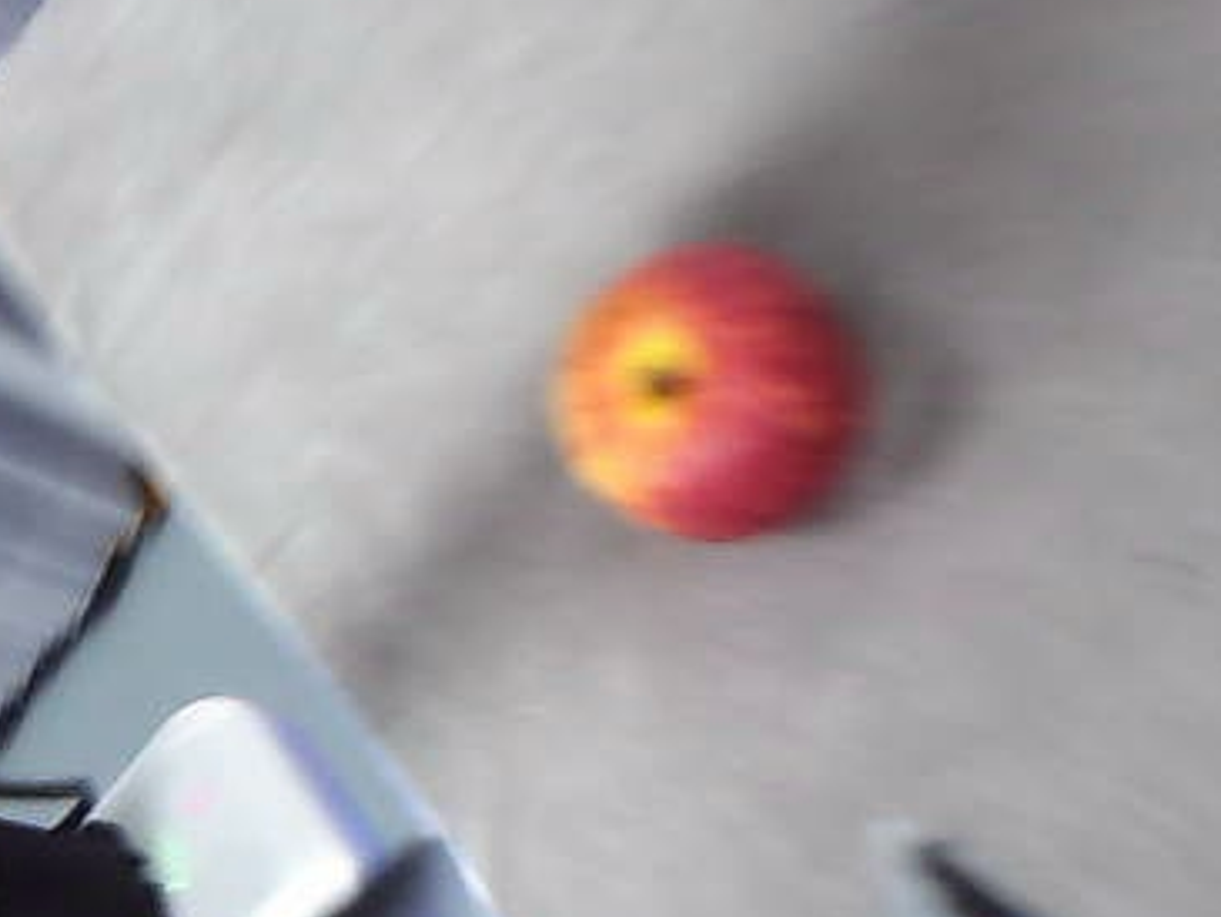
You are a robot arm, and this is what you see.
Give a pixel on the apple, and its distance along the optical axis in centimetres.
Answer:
(710, 389), 35 centimetres
